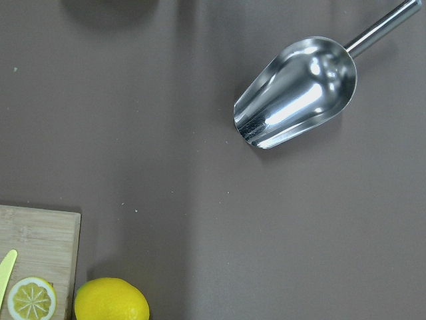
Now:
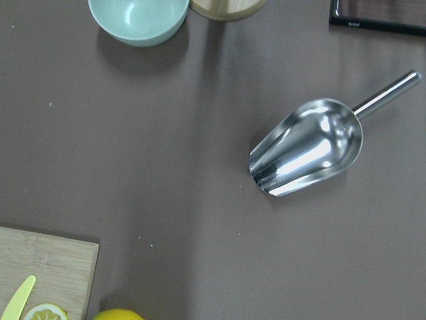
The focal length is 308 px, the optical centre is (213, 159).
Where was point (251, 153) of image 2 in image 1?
[235, 105]
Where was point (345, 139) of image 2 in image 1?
[338, 81]
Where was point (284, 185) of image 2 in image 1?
[273, 136]
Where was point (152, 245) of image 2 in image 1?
[136, 211]
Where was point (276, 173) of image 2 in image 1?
[264, 124]
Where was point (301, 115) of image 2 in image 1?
[287, 58]
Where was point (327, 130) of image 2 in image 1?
[318, 73]
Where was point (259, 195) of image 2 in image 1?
[247, 149]
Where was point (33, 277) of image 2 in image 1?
[14, 251]
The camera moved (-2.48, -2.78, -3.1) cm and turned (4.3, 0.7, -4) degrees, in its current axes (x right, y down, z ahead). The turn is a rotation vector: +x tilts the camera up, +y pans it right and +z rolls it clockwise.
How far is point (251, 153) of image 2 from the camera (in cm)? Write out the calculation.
Match in image 1: (235, 105)
Lens distortion: small
Without the rotation = (235, 105) rotated by (-4.3, -0.7, 4) degrees = (234, 130)
Shift in y = 130 - 153 = -23 px
Pixels from centre = 130 - 159 = -29 px
Depth = (focal length * move down - pixels from centre * move ahead) / shift = (308 * (-2.78) - (-29) * (-3.1)) / (-23) = (-856.24 - 89.9) / (-23) = -946.14 / (-23) = 41.1 cm
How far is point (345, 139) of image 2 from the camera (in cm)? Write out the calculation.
Match in image 1: (338, 81)
Lens distortion: small
Without the rotation = (338, 81) rotated by (-4.3, -0.7, 4) degrees = (336, 114)
Shift in y = 114 - 139 = -25 px
Pixels from centre = 114 - 159 = -45 px
Depth = (focal length * move down - pixels from centre * move ahead) / shift = (308 * (-2.78) - (-45) * (-3.1)) / (-25) = (-856.24 - 139.5) / (-25) = -995.74 / (-25) = 39.8 cm
